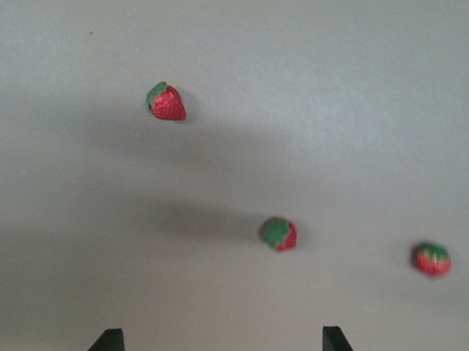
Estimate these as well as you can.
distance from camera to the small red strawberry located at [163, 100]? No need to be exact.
29 centimetres

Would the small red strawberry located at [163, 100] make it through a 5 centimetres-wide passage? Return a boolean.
true

